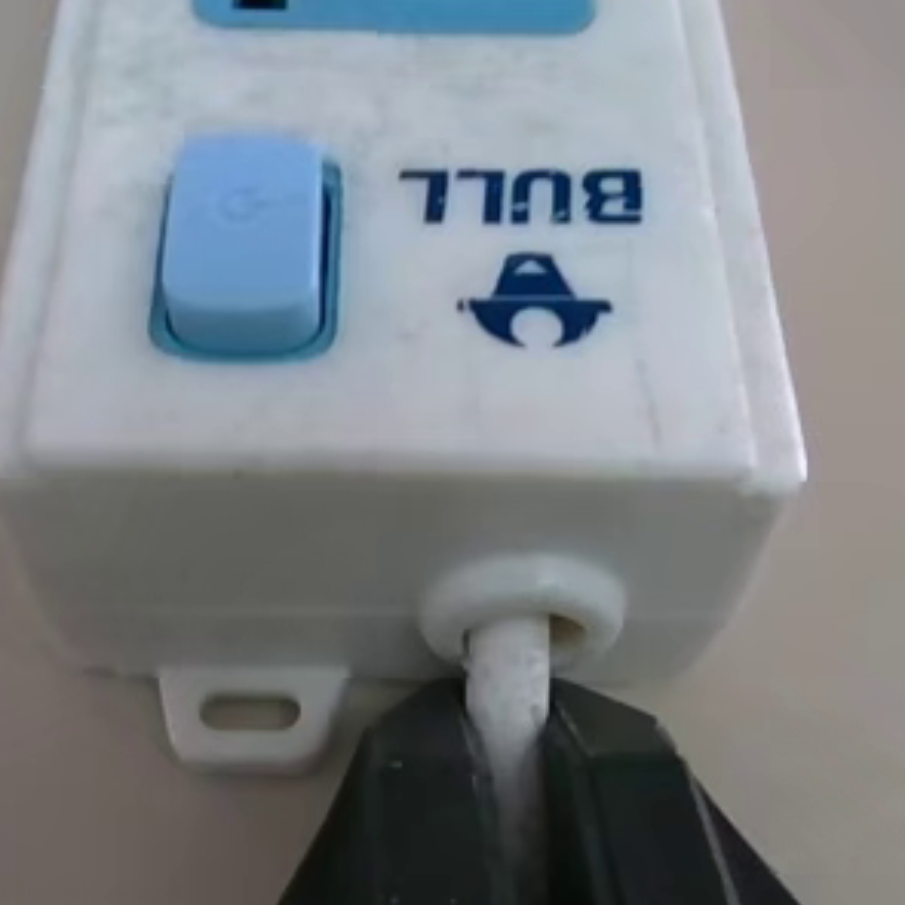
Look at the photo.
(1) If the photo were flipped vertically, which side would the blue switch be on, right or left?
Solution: Left
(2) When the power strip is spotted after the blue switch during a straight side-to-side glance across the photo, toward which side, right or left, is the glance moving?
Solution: Right
